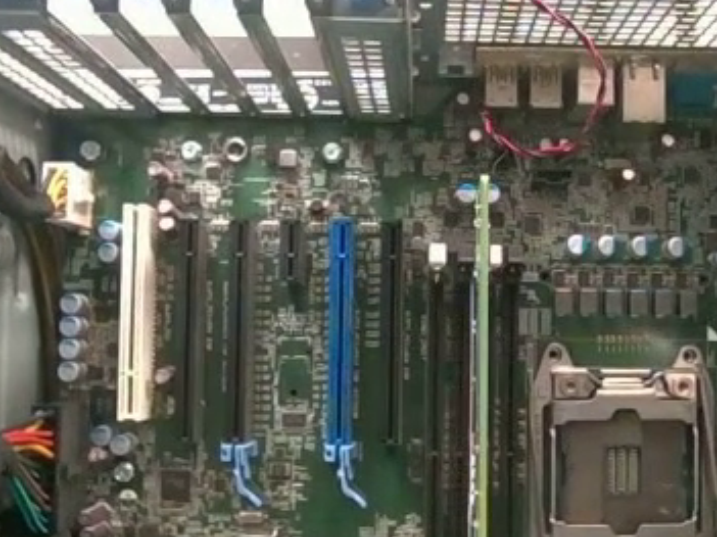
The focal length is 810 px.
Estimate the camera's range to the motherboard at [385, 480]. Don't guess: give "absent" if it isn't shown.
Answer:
0.326 m.
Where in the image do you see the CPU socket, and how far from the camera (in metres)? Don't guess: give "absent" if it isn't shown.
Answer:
[624, 468], 0.316 m
